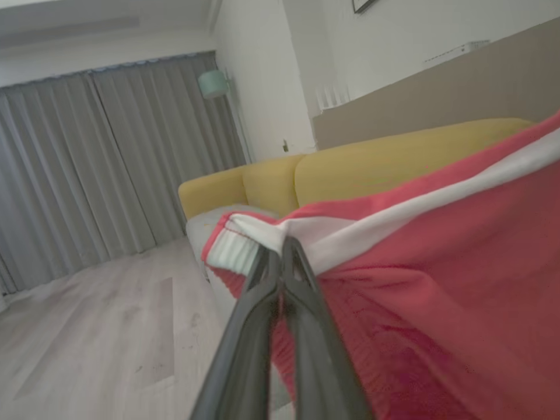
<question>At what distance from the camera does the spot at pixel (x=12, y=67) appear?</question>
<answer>2736 mm</answer>
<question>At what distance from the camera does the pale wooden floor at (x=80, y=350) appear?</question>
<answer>1420 mm</answer>
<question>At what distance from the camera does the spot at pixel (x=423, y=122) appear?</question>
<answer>1125 mm</answer>
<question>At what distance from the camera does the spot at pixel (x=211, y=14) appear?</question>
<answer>3059 mm</answer>
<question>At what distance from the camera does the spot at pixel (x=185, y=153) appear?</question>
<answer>3437 mm</answer>
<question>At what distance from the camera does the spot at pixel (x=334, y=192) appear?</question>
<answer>1286 mm</answer>
